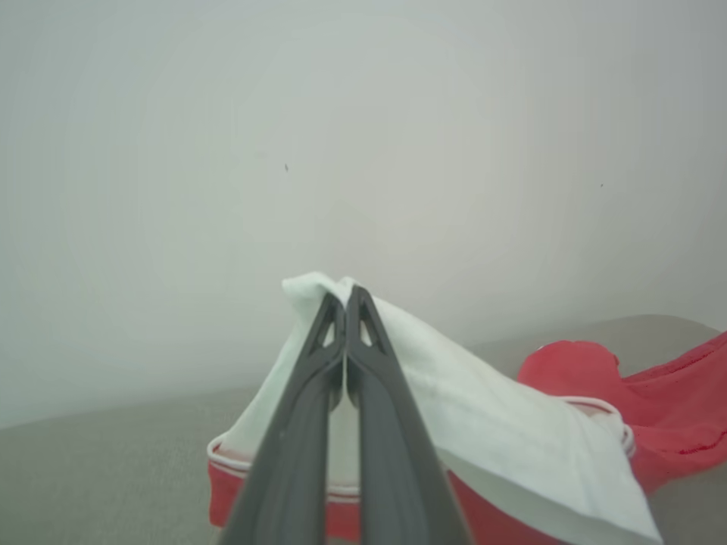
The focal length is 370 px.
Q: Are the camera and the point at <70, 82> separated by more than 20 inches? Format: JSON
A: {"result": false}
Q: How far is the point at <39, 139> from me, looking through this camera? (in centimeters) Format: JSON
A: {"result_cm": 33.2}
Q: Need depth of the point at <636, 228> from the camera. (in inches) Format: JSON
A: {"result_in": 28.6}
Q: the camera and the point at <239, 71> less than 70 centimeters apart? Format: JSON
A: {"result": true}
